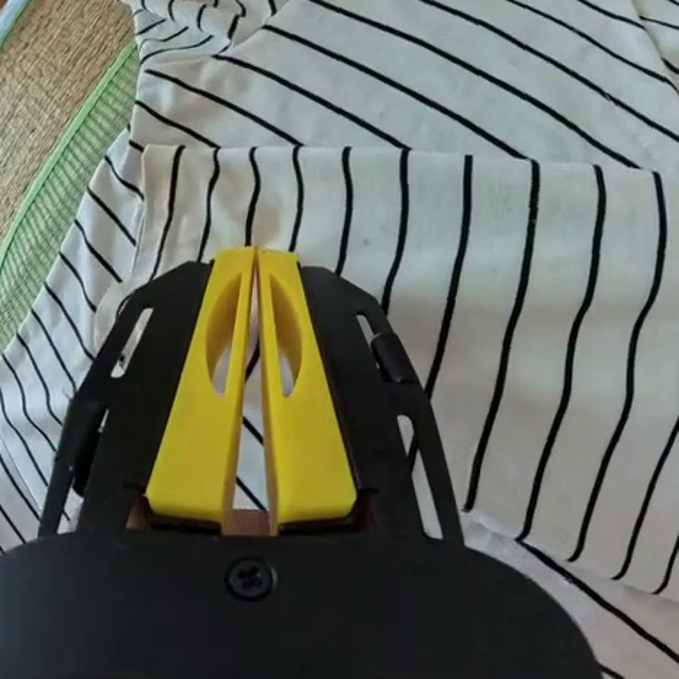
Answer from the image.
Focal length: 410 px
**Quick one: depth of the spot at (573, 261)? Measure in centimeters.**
Roughly 14.9 cm

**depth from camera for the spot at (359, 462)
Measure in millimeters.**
Roughly 72 mm

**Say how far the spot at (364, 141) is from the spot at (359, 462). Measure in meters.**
Roughly 0.156 m

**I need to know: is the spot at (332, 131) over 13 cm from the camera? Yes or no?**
Yes

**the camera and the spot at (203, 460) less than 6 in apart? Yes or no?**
Yes

